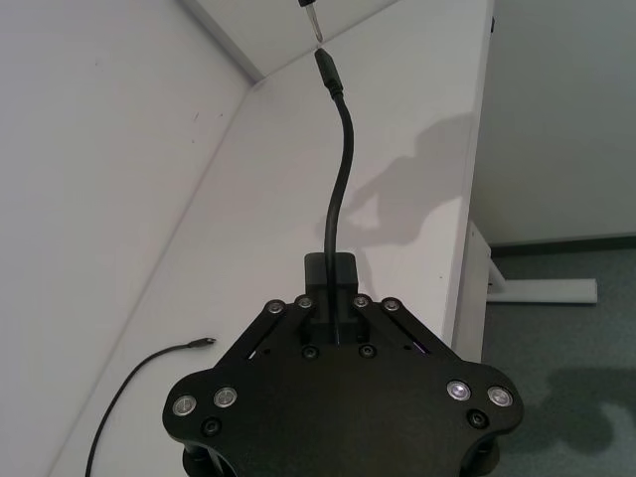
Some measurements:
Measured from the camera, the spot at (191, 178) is 26.2 inches away.
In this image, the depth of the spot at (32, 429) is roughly 18.8 inches.
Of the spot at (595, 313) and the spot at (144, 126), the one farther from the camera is the spot at (595, 313).
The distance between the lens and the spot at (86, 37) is 20.4 inches.
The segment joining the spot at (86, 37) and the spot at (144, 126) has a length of 5.2 inches.
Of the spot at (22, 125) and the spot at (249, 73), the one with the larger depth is the spot at (249, 73).
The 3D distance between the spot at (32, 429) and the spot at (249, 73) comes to 25.8 inches.
